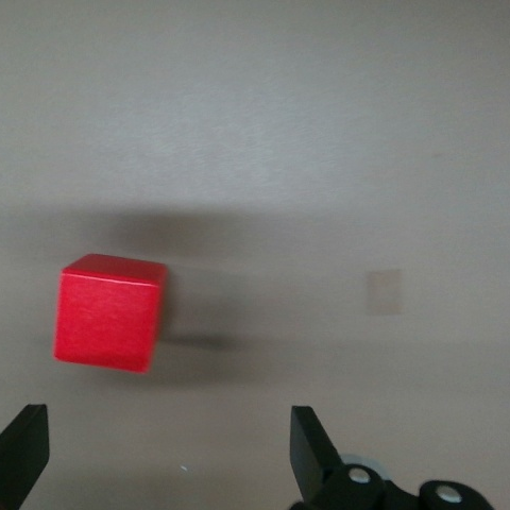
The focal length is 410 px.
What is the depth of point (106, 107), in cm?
23.8
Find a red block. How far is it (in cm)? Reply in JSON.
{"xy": [109, 294], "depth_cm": 20.2}
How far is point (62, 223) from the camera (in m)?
0.250
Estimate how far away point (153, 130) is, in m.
0.240
